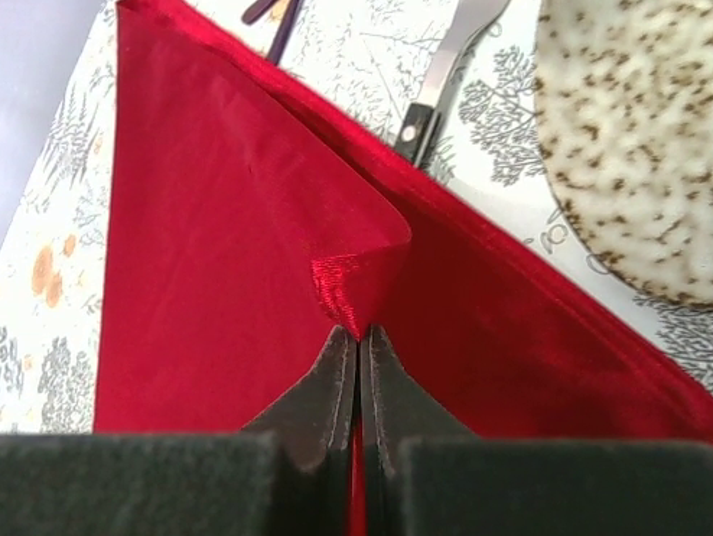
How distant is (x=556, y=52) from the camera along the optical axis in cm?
17.7

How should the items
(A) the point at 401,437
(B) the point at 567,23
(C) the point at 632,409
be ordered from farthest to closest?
1. (B) the point at 567,23
2. (C) the point at 632,409
3. (A) the point at 401,437

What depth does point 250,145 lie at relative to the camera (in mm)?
286

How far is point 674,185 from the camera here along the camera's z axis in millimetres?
152

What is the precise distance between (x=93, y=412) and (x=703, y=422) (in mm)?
343

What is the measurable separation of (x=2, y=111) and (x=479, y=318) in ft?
1.778

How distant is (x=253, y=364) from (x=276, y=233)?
62 mm

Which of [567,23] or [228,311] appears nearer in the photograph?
[567,23]

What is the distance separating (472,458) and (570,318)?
14.3 centimetres

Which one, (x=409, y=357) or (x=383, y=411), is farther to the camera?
(x=409, y=357)

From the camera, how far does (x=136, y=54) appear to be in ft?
1.336

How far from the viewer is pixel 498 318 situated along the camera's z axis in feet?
0.584

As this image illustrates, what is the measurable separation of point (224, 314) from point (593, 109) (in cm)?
19.4

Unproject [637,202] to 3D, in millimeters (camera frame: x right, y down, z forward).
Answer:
(79, -18, 158)

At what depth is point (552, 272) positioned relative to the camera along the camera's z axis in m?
0.174

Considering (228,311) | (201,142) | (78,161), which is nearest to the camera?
(228,311)

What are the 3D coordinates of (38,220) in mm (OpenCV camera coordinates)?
(-286, -43, 510)

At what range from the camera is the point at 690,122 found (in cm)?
15.2

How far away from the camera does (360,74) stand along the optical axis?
0.254 m

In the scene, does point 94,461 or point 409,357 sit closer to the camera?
point 94,461

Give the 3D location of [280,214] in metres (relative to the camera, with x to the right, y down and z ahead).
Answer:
(-0.034, -0.024, 0.258)

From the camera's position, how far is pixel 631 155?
16.1cm

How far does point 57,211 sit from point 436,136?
389 mm
